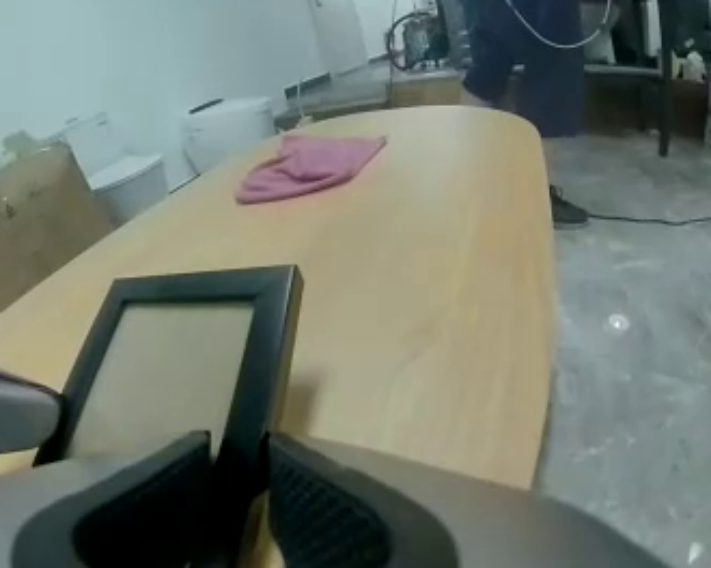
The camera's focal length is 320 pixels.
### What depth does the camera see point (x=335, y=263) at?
It's roughly 9.0 in from the lens.

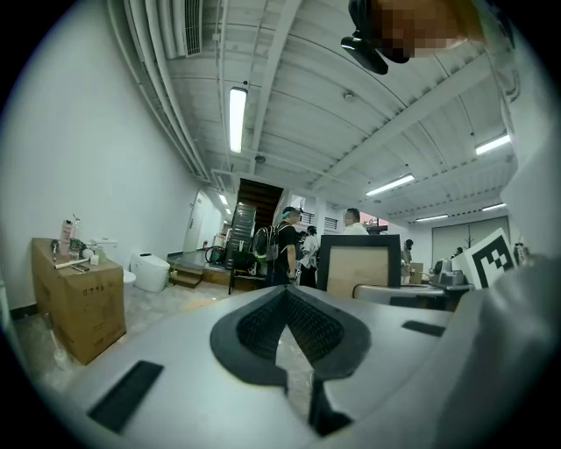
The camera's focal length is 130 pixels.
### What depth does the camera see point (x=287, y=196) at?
It's roughly 143.8 in from the lens.

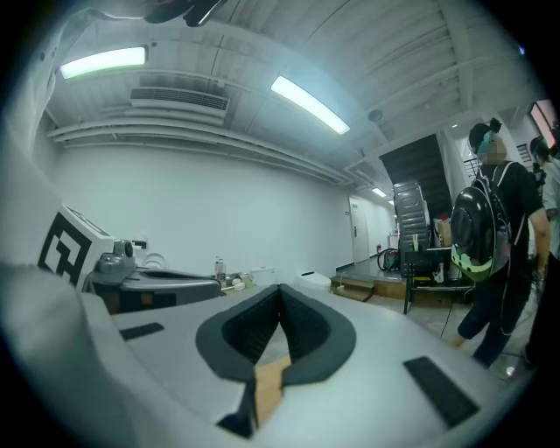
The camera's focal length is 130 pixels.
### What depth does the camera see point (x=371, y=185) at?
It's roughly 131.3 in from the lens.

